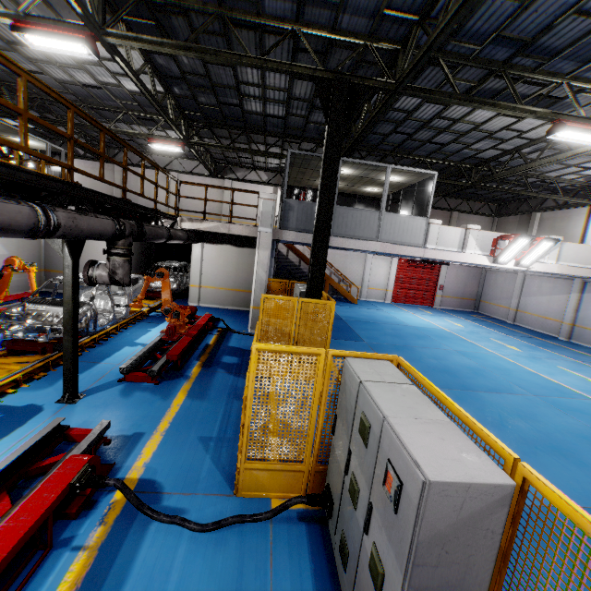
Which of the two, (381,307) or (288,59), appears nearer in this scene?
(288,59)

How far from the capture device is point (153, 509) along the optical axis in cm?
369

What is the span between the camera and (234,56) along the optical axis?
750cm

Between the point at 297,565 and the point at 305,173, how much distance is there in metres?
14.0

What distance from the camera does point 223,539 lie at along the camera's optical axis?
11.6 ft

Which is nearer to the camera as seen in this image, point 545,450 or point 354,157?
point 545,450

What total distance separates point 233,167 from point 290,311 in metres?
18.0

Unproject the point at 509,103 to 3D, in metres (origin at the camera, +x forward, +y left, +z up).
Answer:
(8.23, -5.96, 5.34)

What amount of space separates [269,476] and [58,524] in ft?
8.28

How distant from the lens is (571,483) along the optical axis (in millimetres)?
5262

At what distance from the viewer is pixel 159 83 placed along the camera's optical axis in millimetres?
11109

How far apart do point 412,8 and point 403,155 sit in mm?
9406

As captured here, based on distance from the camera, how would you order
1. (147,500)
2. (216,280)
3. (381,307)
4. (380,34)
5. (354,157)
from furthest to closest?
(381,307) > (354,157) > (216,280) > (380,34) > (147,500)

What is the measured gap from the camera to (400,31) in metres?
7.43

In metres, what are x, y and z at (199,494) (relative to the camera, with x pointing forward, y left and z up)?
(4.12, 1.33, -2.78)

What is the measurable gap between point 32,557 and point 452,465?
4297mm

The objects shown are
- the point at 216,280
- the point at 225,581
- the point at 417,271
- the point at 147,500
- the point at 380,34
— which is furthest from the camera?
the point at 417,271

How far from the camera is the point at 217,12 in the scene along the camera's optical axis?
7289mm

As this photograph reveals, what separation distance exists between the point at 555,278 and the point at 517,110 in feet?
50.3

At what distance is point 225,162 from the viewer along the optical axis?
22000 millimetres

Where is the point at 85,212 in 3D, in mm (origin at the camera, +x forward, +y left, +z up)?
(5051, 3591, 1413)

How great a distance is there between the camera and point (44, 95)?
45.3 ft
